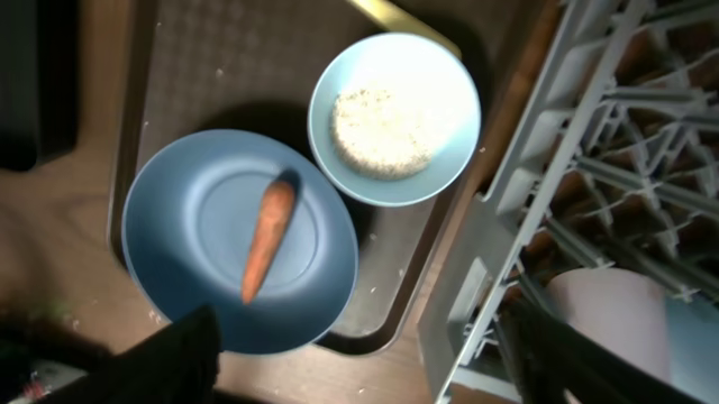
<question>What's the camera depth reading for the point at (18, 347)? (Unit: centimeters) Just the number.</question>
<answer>42</answer>
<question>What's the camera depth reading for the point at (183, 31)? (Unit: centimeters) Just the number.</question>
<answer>30</answer>
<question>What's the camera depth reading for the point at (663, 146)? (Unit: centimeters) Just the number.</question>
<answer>27</answer>
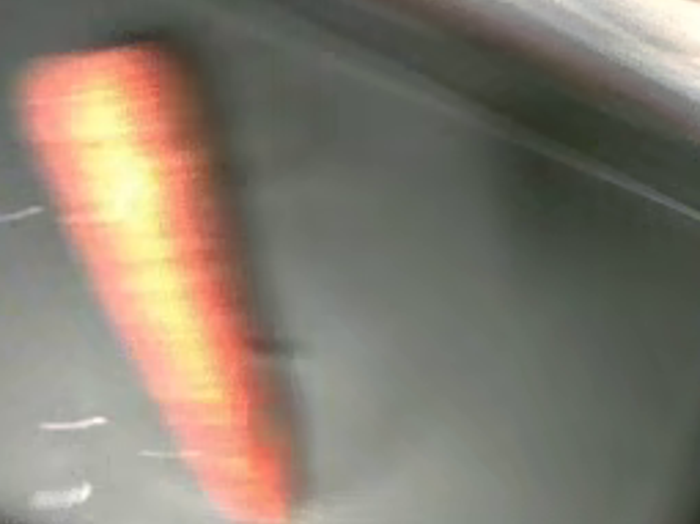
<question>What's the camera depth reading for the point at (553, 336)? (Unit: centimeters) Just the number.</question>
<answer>24</answer>
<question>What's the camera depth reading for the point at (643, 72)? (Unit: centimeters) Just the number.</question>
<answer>22</answer>
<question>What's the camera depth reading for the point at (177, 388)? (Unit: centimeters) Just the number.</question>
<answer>25</answer>
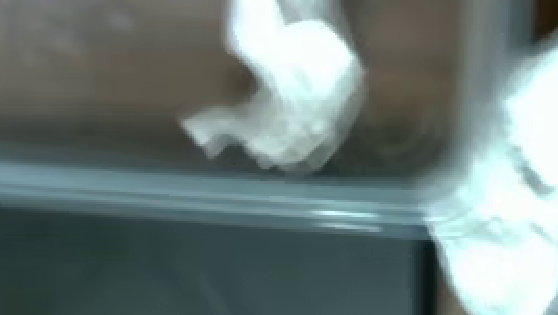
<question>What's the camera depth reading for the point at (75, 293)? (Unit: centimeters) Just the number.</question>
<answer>33</answer>
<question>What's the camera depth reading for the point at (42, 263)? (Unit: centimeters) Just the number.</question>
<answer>33</answer>
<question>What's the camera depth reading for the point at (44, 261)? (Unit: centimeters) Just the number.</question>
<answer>33</answer>
